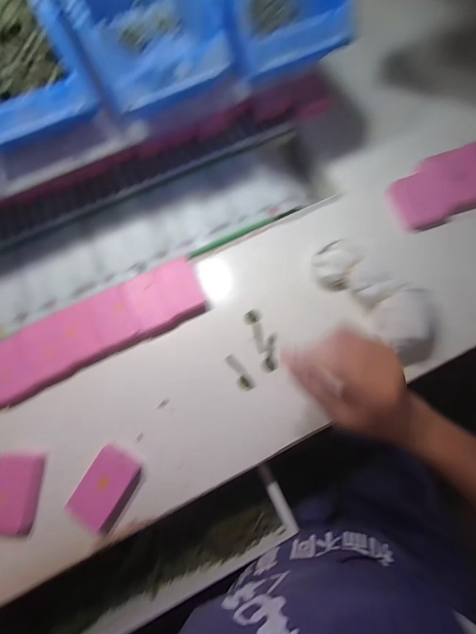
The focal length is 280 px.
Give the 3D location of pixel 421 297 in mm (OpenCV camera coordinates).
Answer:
(213, -23, 325)

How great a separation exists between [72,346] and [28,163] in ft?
0.644

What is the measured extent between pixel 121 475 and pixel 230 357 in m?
0.171

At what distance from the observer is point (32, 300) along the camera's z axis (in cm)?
35.7

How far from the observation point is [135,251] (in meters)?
0.367

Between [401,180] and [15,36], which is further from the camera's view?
[401,180]

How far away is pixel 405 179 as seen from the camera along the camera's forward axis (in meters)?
0.391

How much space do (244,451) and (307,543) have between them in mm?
132

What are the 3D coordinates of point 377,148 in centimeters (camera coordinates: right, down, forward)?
(20.7, -25.1, 41.6)

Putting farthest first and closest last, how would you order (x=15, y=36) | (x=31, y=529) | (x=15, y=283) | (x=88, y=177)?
(x=88, y=177) > (x=15, y=283) > (x=31, y=529) > (x=15, y=36)

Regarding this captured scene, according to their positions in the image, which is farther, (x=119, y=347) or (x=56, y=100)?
(x=119, y=347)

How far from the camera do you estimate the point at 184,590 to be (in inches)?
13.35

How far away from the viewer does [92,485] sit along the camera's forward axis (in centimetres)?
28.9

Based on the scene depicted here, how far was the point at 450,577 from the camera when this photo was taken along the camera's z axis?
0.295 metres

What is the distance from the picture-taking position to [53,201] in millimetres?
391

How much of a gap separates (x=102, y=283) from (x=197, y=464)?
0.816 feet

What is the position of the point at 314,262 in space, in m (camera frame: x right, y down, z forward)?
(0.096, -0.068, 0.350)

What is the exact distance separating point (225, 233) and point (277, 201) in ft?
0.280

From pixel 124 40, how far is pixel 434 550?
0.671m

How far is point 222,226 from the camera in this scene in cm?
37.4

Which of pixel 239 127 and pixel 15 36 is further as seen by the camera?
pixel 239 127

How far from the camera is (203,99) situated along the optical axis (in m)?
0.302

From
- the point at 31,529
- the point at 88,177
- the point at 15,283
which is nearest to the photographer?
the point at 31,529
